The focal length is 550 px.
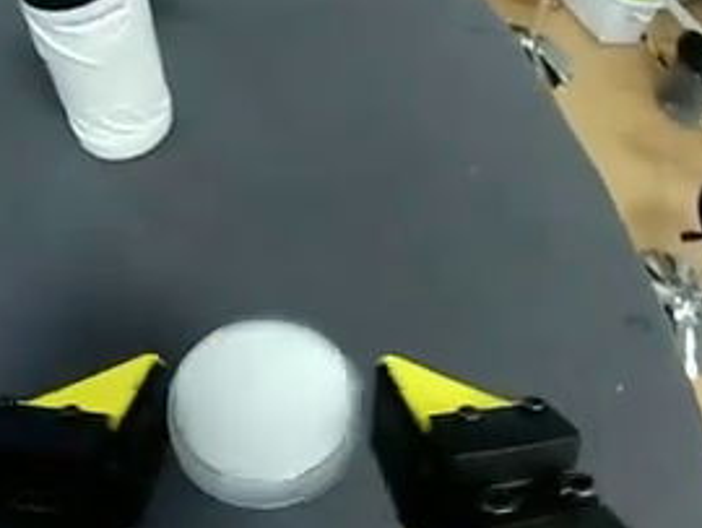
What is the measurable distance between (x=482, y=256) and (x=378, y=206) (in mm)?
66

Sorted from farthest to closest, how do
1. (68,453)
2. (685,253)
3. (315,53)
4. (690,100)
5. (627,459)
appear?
(690,100) → (685,253) → (315,53) → (627,459) → (68,453)

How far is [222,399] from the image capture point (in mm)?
100

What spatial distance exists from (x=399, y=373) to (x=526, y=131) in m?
0.306

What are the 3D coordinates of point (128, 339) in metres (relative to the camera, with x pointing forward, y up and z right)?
(0.247, -0.039, -0.105)

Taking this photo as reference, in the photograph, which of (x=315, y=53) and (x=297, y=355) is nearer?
(x=297, y=355)

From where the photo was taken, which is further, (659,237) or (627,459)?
(659,237)

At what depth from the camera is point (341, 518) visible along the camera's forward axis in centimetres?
21.8

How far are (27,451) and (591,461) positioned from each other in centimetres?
25.1

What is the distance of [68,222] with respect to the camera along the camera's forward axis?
10.86 inches

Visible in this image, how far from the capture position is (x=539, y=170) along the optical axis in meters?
0.348

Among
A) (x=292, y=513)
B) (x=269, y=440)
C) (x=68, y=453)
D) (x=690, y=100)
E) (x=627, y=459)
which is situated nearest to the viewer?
(x=68, y=453)

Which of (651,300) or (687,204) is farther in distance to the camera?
(687,204)

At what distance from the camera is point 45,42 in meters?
0.215

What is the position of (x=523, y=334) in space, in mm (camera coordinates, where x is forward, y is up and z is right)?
(279, -39, 91)

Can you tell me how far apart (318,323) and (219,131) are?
0.144m

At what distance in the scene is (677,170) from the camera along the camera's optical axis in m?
1.582

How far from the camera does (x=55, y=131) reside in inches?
12.18

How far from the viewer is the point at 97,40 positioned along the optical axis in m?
0.221

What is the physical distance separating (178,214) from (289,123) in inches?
3.89

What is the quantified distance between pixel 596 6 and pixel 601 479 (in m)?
2.168

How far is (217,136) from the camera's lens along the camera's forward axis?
0.327 meters

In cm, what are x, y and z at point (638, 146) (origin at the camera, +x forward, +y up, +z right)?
(161.5, 34.4, 96.6)
